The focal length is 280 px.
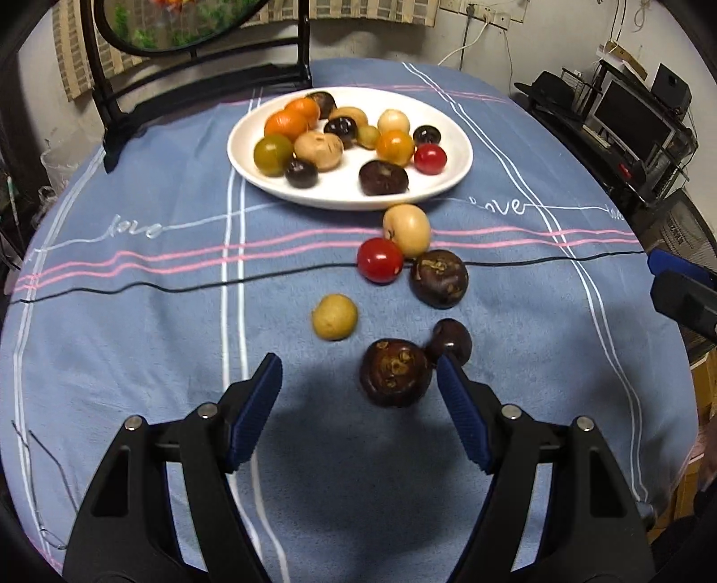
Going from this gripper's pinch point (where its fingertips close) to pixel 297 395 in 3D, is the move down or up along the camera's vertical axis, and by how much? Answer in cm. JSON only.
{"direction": "down", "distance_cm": 3.2}

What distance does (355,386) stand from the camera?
158 mm

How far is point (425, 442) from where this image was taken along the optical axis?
5.49 inches

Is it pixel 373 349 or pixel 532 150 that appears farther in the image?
pixel 532 150

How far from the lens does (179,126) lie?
31.1 centimetres

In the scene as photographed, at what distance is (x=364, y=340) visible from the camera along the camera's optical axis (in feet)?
0.573

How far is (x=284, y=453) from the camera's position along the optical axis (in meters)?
0.131

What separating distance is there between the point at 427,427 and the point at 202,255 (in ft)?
0.678

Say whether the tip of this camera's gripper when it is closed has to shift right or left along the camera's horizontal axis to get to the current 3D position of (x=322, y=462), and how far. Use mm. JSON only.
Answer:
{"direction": "left", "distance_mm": 20}

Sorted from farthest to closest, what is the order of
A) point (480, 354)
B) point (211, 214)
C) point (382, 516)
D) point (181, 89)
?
1. point (181, 89)
2. point (211, 214)
3. point (480, 354)
4. point (382, 516)

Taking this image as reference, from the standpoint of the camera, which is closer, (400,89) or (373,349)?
(373,349)

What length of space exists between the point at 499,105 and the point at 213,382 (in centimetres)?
57.7

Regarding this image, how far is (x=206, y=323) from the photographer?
170 mm

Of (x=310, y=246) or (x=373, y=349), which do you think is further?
(x=310, y=246)

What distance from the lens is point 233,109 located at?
33.5cm

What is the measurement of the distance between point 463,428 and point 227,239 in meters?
0.210

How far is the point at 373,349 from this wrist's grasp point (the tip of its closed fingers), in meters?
0.028

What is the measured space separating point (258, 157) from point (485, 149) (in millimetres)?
270

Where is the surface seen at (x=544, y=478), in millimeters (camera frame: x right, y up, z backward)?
(127, -132, -119)

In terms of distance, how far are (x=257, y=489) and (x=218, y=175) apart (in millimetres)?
278

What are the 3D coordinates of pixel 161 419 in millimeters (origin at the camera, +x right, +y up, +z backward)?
(-128, -88, -129)

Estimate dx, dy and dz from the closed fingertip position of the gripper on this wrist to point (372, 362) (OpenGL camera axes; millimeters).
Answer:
(8, -9, -20)

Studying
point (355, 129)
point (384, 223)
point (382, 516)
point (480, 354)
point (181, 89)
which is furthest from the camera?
point (181, 89)

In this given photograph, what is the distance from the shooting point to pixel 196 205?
0.738 ft

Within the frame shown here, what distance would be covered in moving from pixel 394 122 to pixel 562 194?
229 mm

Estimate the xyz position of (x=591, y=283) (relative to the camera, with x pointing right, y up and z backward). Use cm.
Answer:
(23.4, 0.1, -20.2)

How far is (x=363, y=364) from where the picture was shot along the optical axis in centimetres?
15.4
